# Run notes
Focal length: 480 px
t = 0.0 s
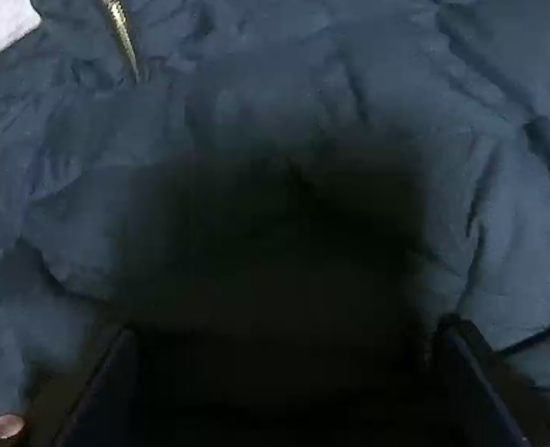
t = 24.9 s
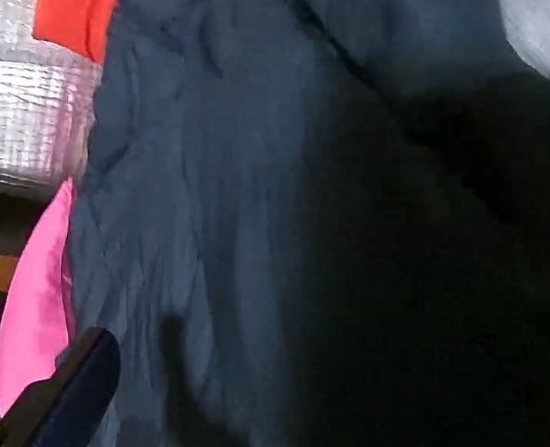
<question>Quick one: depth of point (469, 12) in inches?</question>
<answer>Around 4.8 inches</answer>
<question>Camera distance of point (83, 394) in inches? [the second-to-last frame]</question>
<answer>Around 3.4 inches</answer>
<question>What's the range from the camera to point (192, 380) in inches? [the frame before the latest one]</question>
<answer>Around 5.1 inches</answer>
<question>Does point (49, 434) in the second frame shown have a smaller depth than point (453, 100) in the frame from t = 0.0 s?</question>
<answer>Yes</answer>
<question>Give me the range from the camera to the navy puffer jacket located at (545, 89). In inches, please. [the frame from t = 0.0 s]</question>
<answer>Around 4.6 inches</answer>
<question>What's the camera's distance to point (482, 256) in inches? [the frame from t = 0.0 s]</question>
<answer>Around 4.6 inches</answer>
